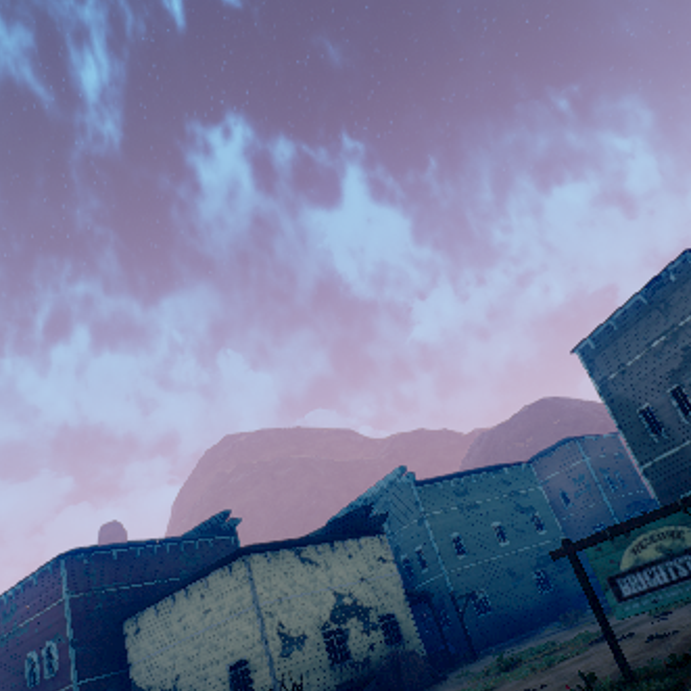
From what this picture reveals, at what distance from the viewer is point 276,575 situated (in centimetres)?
3080

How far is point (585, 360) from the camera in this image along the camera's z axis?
3248 centimetres

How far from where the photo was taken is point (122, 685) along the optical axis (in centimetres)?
3533

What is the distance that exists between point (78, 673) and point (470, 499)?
28.8 m

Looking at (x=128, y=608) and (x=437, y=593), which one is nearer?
(x=128, y=608)

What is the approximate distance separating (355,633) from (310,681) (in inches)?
150

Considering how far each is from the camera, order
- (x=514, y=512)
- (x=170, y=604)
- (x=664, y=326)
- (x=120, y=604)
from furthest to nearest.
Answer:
(x=514, y=512), (x=120, y=604), (x=170, y=604), (x=664, y=326)

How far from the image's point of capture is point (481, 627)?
46.6 meters

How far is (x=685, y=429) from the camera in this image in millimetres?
27933

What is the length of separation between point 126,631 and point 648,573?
101ft

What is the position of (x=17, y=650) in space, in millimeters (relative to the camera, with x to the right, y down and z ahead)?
(-17910, 16434, 37804)

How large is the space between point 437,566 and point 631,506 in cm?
2762

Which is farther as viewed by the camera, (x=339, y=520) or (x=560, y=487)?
(x=560, y=487)

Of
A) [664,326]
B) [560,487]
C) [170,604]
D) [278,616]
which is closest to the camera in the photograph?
[664,326]

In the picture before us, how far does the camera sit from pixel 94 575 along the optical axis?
121ft

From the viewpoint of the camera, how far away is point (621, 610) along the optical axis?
11141 millimetres

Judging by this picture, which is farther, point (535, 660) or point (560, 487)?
point (560, 487)

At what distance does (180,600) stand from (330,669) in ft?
25.4

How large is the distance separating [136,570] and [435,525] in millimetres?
20852

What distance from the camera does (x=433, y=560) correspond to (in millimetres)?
48433

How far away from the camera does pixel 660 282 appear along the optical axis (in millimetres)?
27702

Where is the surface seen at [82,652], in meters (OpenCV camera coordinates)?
(-13.17, 15.15, 34.67)

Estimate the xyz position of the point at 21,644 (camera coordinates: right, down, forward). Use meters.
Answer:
(-17.62, 16.04, 37.65)
